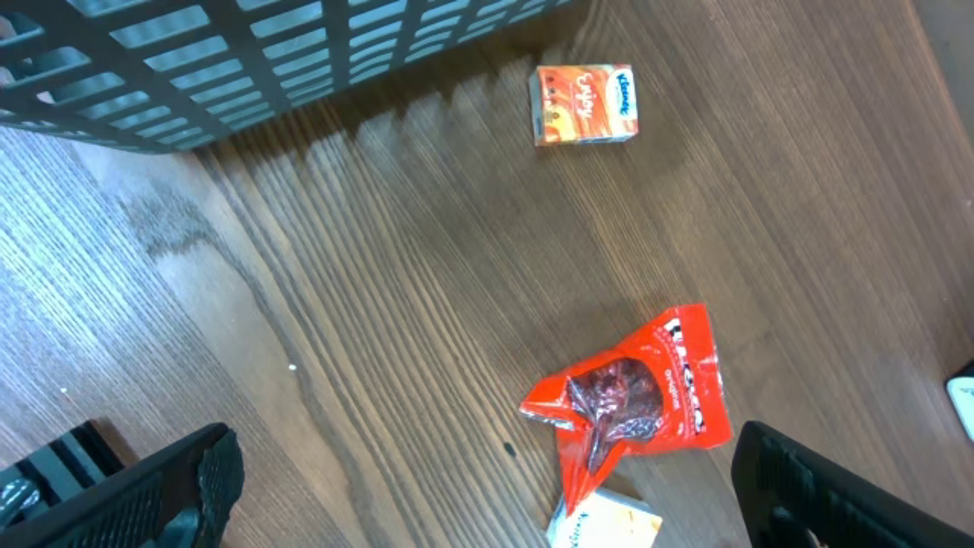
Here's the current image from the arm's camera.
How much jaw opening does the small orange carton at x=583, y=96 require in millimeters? ~53 millimeters
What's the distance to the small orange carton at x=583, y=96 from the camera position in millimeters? ~350 millimeters
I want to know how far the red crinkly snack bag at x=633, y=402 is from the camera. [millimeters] ~343 millimeters
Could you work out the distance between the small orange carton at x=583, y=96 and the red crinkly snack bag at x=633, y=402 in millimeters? ~218 millimeters
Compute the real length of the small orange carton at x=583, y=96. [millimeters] ~76 millimeters
